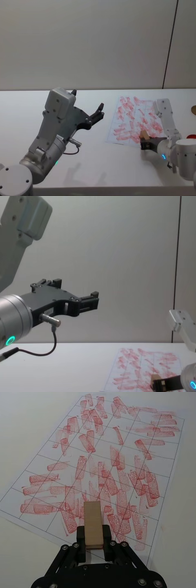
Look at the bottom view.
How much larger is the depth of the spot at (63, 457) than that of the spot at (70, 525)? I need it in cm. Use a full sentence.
The distance from the camera to the spot at (63, 457) exceeds that to the spot at (70, 525) by 4.2 centimetres.
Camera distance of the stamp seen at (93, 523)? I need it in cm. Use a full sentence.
In camera coordinates, the stamp seen at (93, 523) has a depth of 17.4 centimetres.
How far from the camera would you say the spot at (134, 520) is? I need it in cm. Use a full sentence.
The spot at (134, 520) has a depth from the camera of 18.3 centimetres.
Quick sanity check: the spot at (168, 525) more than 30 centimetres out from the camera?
No.
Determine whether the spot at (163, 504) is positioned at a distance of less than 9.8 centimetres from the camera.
No.
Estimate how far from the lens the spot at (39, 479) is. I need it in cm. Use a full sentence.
In this image, the depth of the spot at (39, 479) is roughly 20.7 centimetres.
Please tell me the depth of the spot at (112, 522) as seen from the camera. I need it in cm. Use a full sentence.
The spot at (112, 522) lies at roughly 18.1 centimetres from the camera.
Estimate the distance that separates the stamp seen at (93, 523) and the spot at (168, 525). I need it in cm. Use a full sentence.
distance from the stamp seen at (93, 523) to the spot at (168, 525) is roughly 8.3 centimetres
